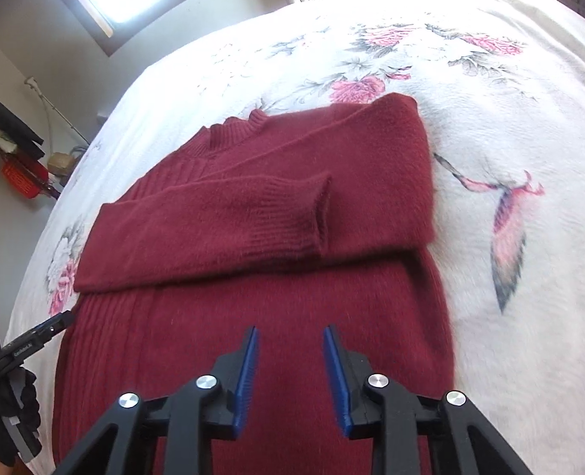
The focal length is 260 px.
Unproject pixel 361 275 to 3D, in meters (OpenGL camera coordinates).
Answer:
(0.045, -0.024, -0.166)

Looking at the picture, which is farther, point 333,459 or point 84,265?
point 84,265

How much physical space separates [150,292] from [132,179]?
1.060 ft

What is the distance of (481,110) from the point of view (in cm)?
20.0

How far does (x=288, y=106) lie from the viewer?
353mm

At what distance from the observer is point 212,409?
6.3 cm

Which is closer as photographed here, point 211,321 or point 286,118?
point 211,321

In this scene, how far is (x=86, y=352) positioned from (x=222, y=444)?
22.8 centimetres

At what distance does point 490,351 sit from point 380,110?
0.22 metres

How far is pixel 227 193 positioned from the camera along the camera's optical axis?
0.841 ft

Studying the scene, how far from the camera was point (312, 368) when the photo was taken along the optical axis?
14.5 cm

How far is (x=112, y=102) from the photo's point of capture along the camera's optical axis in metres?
1.67

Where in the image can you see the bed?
[526,358]

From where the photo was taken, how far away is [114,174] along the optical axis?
1.623 ft

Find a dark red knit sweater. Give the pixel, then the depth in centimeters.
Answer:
(256,230), 21.5 centimeters

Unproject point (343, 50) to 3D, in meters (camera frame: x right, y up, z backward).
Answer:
(0.096, 0.359, -0.399)

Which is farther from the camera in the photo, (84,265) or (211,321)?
(84,265)

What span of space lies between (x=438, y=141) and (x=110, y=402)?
0.41m

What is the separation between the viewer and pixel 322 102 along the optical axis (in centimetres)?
31.7
